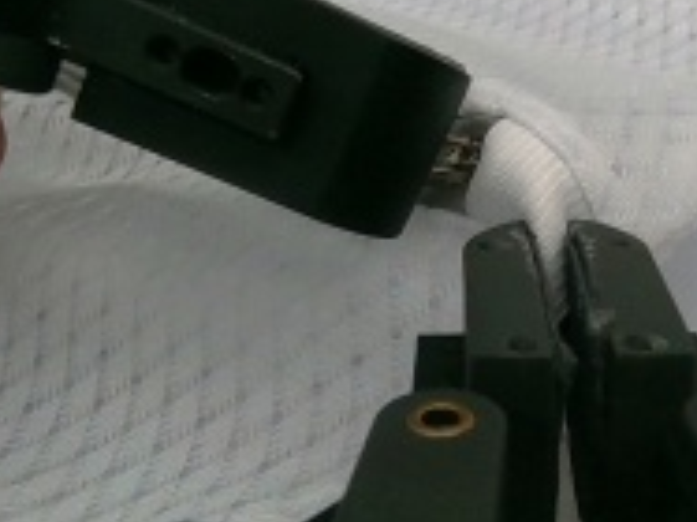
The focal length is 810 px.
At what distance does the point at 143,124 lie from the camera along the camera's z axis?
0.319ft

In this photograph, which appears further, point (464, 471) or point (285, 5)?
point (285, 5)

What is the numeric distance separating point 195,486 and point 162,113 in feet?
0.246

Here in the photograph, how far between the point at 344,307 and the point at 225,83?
0.082 metres

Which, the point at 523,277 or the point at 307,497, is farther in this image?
the point at 307,497

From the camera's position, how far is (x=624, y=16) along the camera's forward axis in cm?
22.0

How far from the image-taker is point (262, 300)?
175 mm

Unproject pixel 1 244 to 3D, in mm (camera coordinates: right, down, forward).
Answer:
(-75, -4, 195)

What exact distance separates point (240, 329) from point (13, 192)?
0.070 metres

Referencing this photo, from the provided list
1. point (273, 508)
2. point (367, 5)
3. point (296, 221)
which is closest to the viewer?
point (273, 508)

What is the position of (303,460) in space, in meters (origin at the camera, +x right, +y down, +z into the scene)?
(-0.007, 0.035, 0.147)

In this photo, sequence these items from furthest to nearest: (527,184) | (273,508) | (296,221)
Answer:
(296,221)
(273,508)
(527,184)

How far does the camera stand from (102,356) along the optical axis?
6.89 inches

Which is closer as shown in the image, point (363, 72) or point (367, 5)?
point (363, 72)

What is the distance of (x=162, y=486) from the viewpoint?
148mm

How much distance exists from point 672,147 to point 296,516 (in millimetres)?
117

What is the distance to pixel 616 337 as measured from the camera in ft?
0.256

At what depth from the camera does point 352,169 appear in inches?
3.77

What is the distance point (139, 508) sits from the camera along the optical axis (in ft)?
0.473

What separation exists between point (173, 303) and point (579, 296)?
0.107m

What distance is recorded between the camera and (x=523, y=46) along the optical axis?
0.717 ft

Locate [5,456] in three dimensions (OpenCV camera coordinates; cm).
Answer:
(-6.1, 3.6, 16.0)

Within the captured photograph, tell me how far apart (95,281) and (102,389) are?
2.6 cm
